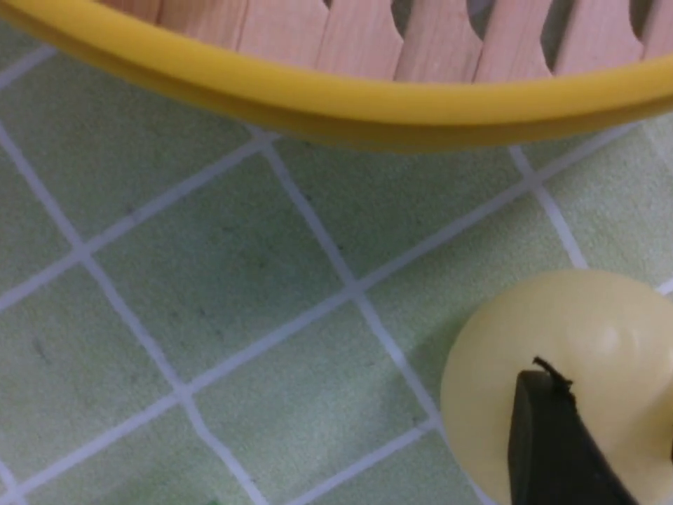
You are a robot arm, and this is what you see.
How far into the scene is the spot at pixel 437,350, counting from the camera?
(A) 11 inches
(B) 6 inches
=> (B) 6 inches
Can you tell how far the spot at pixel 146,366 is from the camera?
(A) 3 inches
(B) 2 inches
(C) 6 inches
=> (C) 6 inches
Judging by depth only, is the spot at pixel 475,312 nearer to the viewer than the spot at pixel 524,458?
(A) Yes
(B) No
=> (B) No
whether the spot at pixel 552,427 is farther from the viewer than the spot at pixel 73,272
(A) Yes
(B) No
=> (B) No
Would the spot at pixel 561,479 be more than 2 inches from the camera in this shot?
(A) Yes
(B) No
=> (A) Yes
how far away is the spot at pixel 146,366 from the spot at pixel 73,272
No need to be exact.
=> 1 inch
